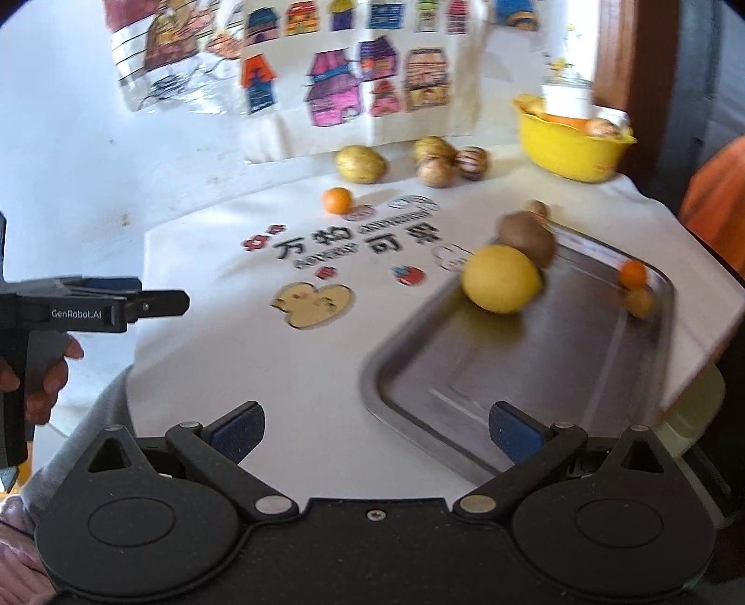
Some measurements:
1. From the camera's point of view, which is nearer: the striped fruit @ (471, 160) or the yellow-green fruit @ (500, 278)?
The yellow-green fruit is closer to the camera.
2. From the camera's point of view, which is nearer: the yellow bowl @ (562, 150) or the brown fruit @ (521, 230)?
The brown fruit is closer to the camera.
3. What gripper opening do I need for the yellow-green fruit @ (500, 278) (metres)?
0.057m wide.
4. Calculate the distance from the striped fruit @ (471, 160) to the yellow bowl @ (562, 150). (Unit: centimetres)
That's roughly 14.5cm.
